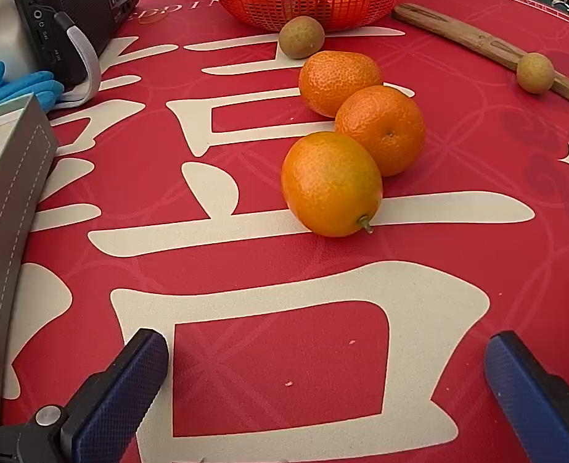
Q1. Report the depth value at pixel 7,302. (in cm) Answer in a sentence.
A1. Pixel 7,302 has a depth from the camera of 12.3 centimetres.

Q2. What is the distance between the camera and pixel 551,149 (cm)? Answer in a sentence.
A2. The depth of pixel 551,149 is 15.9 centimetres.

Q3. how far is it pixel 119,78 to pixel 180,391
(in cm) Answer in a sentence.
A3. The actual distance between pixel 119,78 and pixel 180,391 is close to 20.5 centimetres.

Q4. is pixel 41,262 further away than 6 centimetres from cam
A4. yep

